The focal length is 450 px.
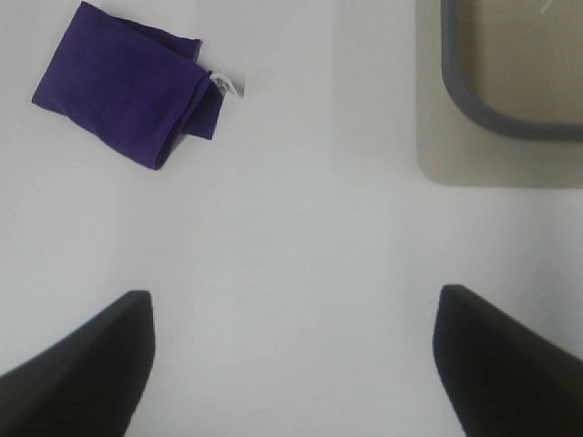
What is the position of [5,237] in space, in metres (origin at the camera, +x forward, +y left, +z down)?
(0.508, 0.317, 0.038)

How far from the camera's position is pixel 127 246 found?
1.607ft

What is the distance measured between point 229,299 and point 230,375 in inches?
2.86

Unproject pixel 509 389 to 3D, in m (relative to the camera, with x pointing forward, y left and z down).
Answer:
(0.086, -0.041, 0.035)

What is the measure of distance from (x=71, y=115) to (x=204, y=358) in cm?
30.0

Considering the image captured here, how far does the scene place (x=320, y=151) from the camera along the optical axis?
1.591 ft

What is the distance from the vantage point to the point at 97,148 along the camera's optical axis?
0.52 m

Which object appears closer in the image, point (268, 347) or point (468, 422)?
point (468, 422)

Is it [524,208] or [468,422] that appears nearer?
[468,422]

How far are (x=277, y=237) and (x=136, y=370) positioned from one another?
0.37m

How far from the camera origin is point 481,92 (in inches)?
18.81

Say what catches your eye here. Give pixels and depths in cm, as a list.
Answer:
- beige bin (474, 168): 37.1 cm
- towel (123, 87): 49.4 cm

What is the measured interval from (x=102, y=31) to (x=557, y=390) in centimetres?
54.3

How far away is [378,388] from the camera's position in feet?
1.42

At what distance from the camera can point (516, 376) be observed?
0.08 meters

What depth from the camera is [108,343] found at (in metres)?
0.09

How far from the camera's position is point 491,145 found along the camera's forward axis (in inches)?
11.68

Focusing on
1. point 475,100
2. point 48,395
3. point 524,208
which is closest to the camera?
point 48,395
